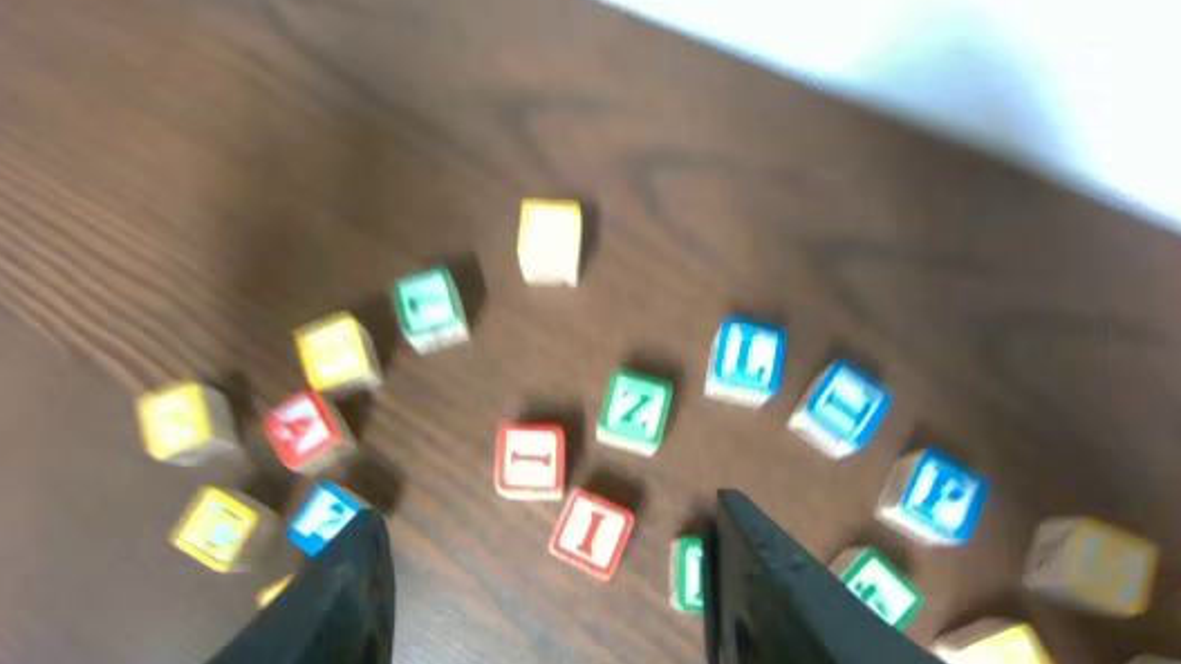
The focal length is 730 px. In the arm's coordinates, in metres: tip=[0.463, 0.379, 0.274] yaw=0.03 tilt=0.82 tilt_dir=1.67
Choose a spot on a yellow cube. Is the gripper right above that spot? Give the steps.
Yellow cube: pixel (550, 225)
Going straight down, the gripper lands at: (572, 584)
Offset right in the image ≈ -0.008 m
Offset up in the image ≈ 0.172 m
Image right, in the arm's axes = (cos(yaw), sin(yaw)) = (cos(0.03), sin(0.03)) = (1.000, 0.030)
Image up, in the arm's axes = (-sin(yaw), cos(yaw)) = (-0.030, 1.000)
Move = offset right × image right + offset up × image up = -0.008 × (1.000, 0.030) + 0.172 × (-0.030, 1.000) = (-0.013, 0.172) m
Target = tip + move = (0.463, 0.379) + (-0.013, 0.172) = (0.450, 0.551) m
Distance to move = √((-0.013)² + 0.172²) = 0.172 m
Lined up (within 0.02 m)? 0.172 ≥ 0.02, so no
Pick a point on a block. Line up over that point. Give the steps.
Block: pixel (1087, 561)
Going straight down, the gripper lands at: (572, 584)
Offset right in the image ≈ 0.219 m
Offset up in the image ≈ 0.009 m
Image right, in the arm's axes = (cos(yaw), sin(yaw)) = (cos(0.03), sin(0.03)) = (1.000, 0.030)
Image up, in the arm's axes = (-sin(yaw), cos(yaw)) = (-0.030, 1.000)
Move = offset right × image right + offset up × image up = 0.219 × (1.000, 0.030) + 0.009 × (-0.030, 1.000) = (0.219, 0.016) m
Target = tip + move = (0.463, 0.379) + (0.219, 0.016) = (0.682, 0.395) m
Distance to move = √(0.219² + 0.016²) = 0.220 m
Lined up already (within 0.02 m)? 0.220 ≥ 0.02, so no
